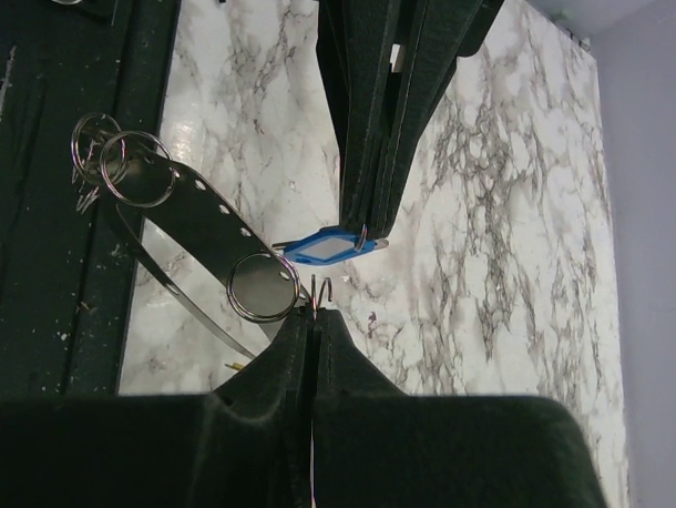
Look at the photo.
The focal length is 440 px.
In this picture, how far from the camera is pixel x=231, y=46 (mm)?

372 millimeters or so.

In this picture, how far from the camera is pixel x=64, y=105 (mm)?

293 millimeters or so.

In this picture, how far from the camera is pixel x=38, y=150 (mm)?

280 millimeters or so.

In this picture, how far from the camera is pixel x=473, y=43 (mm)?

159 millimeters or so.

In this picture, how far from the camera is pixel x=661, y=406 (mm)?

628 millimeters or so.

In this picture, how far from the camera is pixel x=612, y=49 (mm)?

784 millimeters or so.

